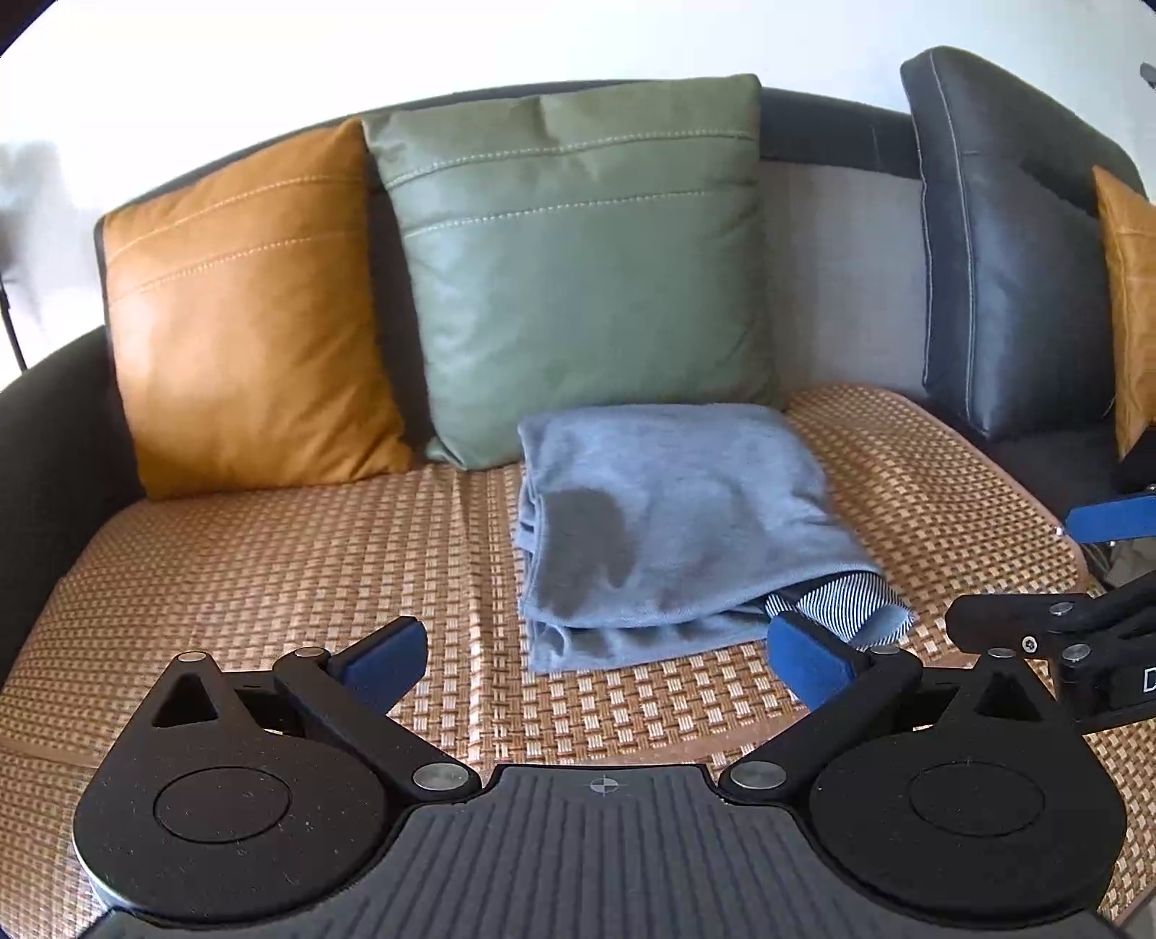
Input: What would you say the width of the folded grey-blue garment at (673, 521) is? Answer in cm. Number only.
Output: 25.3
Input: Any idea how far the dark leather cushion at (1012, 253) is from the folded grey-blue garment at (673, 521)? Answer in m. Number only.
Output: 0.574
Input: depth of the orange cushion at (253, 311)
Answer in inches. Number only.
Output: 17.9
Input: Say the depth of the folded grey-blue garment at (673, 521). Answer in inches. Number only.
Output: 16.2
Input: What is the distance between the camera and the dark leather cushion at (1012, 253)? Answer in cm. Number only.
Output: 48.3
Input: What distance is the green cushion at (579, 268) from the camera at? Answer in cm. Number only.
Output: 49.5
